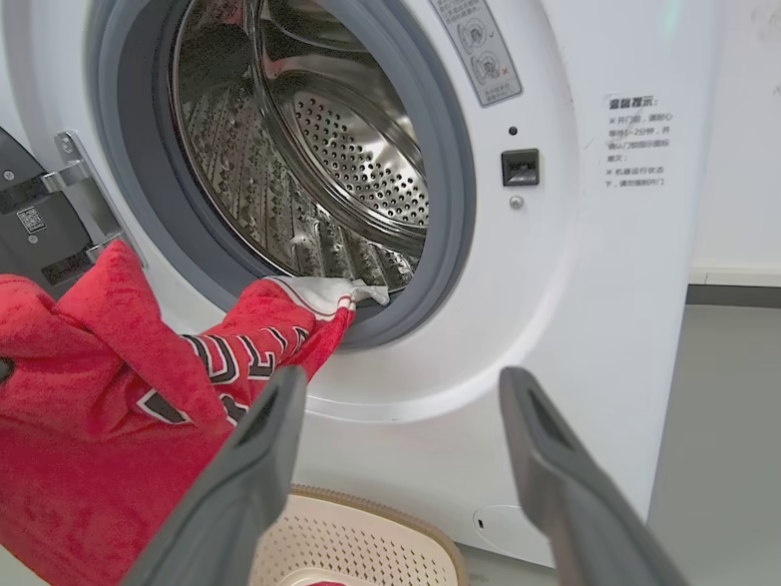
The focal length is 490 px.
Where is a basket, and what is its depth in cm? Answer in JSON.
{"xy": [341, 539], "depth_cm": 58.3}
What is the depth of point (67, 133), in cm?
44.2
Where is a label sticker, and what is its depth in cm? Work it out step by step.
Pixel: (638, 140)
Opposite edges: (637, 188), (640, 94)
Span in the image = sqrt((640 - 637)^2 + (188 - 94)^2) = 94 px
Physical span: about 4.7 cm
Depth = focal length * physical span / span in the image = 490 * 4.7 / 94 = 24.5 cm
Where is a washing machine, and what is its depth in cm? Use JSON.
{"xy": [434, 147], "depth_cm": 31.4}
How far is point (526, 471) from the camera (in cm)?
8.7
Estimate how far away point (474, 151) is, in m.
0.310
